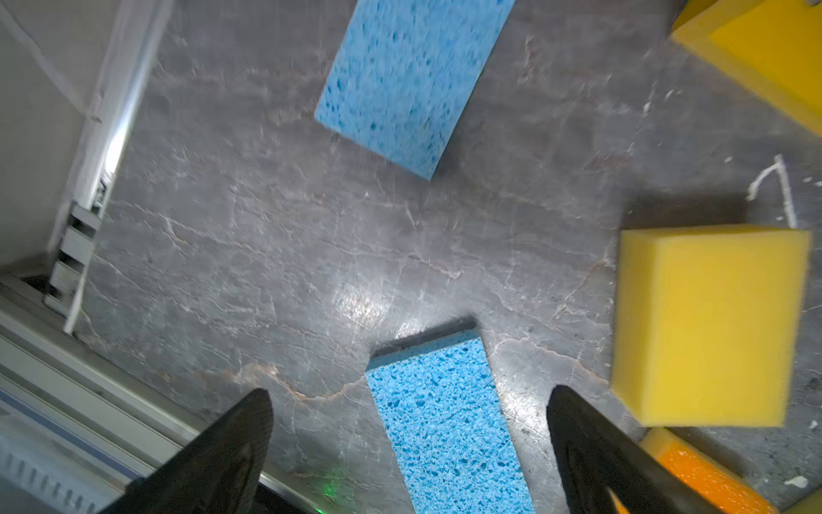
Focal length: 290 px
- To stop the yellow sponge seen at (709, 284) from being pushed sideways into the blue sponge seen at (429, 382), which side of the yellow sponge seen at (709, 284) should a stopper go on, right or left, as the camera sees it?
- left
- Is a right pan the correct fix for the yellow sponge seen at (709, 284) being off-centre?
- yes
- Looking from the bottom of the picture upward, is the yellow sponge seen at (709, 284) seen later than the blue sponge seen at (429, 382)?
- yes
